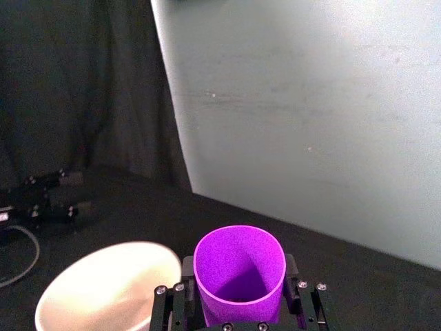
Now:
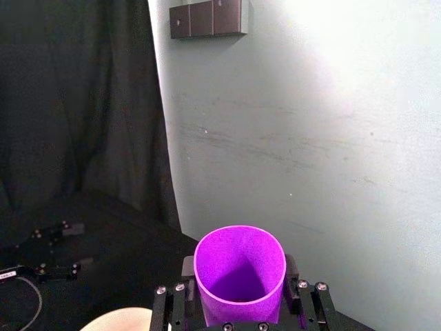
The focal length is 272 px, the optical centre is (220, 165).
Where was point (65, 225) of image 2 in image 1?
[62, 173]
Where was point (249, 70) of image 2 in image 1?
[254, 17]
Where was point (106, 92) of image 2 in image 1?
[107, 61]
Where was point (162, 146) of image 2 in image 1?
[169, 115]
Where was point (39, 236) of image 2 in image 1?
[33, 182]
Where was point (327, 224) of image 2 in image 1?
[353, 176]
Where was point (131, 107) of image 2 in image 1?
[135, 77]
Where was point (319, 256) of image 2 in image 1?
[346, 214]
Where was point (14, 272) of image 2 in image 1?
[5, 216]
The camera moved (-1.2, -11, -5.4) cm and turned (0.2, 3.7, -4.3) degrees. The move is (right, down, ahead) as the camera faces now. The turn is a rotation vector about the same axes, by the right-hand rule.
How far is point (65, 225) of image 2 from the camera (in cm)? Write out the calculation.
Match in image 1: (62, 173)
Lens distortion: small
Without the rotation = (62, 173) rotated by (-0.2, -3.7, 4.3) degrees = (37, 161)
Shift in y = 161 − 225 = -64 px
Pixels from centre = 161 − 165 = -4 px
Depth = (focal length × move down − pixels from centre × move ahead) / shift = (272 × (-11) − (-4) × (-5.4)) / (-64) = (-2992 − 21.6) / (-64) = -3013.6 / (-64) = 47.1 cm
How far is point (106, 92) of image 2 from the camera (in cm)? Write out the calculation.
Match in image 1: (107, 61)
Lens distortion: small
Without the rotation = (107, 61) rotated by (-0.2, -3.7, 4.3) degrees = (94, 50)
Shift in y = 50 − 92 = -42 px
Pixels from centre = 50 − 165 = -115 px
Depth = (focal length × move down − pixels from centre × move ahead) / shift = (272 × (-11) − (-115) × (-5.4)) / (-42) = (-2992 − 621) / (-42) = -3613 / (-42) = 86.0 cm
